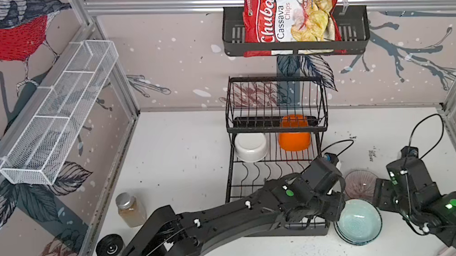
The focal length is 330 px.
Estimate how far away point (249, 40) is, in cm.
90.8
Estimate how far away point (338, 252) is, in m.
0.888
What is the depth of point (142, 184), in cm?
103.5
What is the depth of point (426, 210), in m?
0.564
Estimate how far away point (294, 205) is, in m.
0.596
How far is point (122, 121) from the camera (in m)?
1.230
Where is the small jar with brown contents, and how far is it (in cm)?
(131, 210), 87.8 cm
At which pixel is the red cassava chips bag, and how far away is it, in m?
(277, 22), 0.884 m
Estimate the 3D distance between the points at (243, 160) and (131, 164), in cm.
37.6
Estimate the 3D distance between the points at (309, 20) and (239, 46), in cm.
21.0
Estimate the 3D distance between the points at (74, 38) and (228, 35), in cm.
42.4
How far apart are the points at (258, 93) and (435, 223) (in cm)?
80.2
